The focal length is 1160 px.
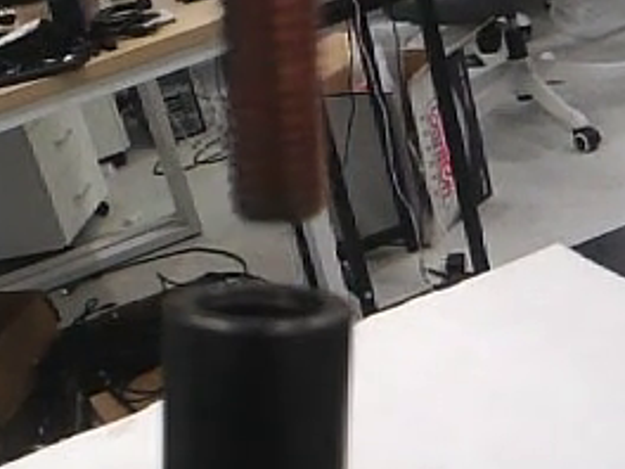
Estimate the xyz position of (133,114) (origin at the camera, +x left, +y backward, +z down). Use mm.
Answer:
(563, -3635, -376)

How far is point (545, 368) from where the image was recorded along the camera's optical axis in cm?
64.0

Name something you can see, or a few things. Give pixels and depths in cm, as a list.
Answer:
- held sleeve [252, 453]: 10.6 cm

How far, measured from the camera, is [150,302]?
2.134 m

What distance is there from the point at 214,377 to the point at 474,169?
2.601 metres

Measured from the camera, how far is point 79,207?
3186 mm

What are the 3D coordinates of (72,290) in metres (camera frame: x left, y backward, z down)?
(0.609, -2.916, 0.141)

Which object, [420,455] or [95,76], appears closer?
[420,455]

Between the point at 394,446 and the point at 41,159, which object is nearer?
the point at 394,446

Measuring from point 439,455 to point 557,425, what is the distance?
0.199 ft

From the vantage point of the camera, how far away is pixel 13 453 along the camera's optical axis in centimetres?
200.9

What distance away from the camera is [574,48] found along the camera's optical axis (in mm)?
3492

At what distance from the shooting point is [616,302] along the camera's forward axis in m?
0.689

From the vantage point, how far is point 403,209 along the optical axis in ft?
8.325

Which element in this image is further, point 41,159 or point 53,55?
point 41,159

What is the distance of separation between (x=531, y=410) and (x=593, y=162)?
2196 mm

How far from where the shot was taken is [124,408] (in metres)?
1.888
